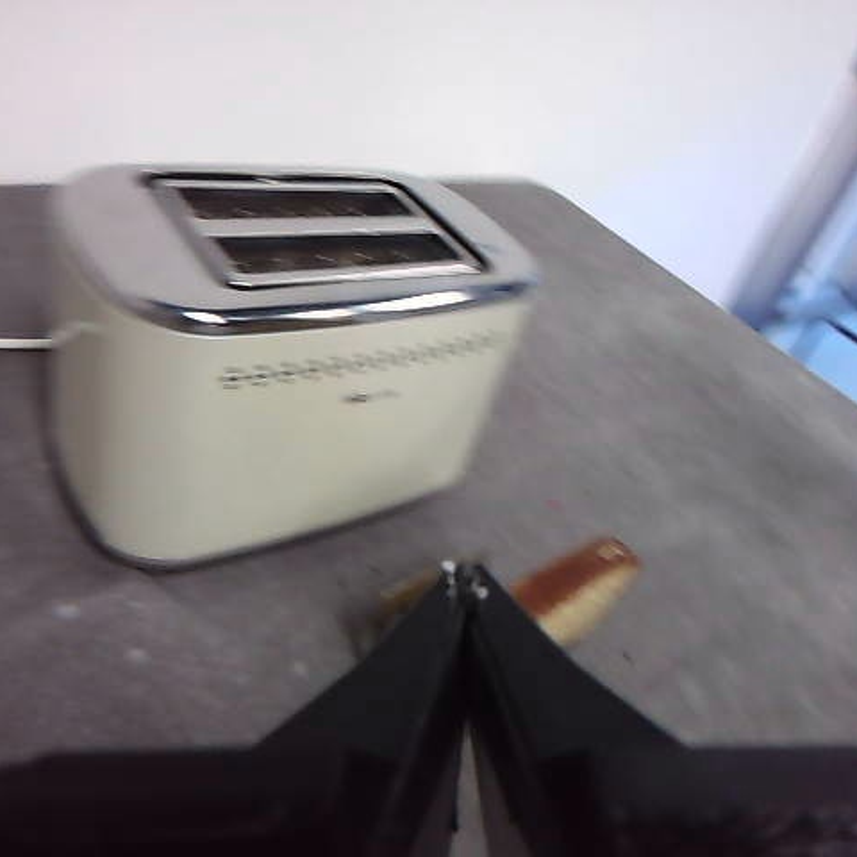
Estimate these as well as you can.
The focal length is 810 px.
Does the toaster at [286, 340] lie on the left-hand or right-hand side of the gripper? left
If we only count the gripper's forward direction, how far is the toaster at [286, 340] from the fingertips? 24.4 cm
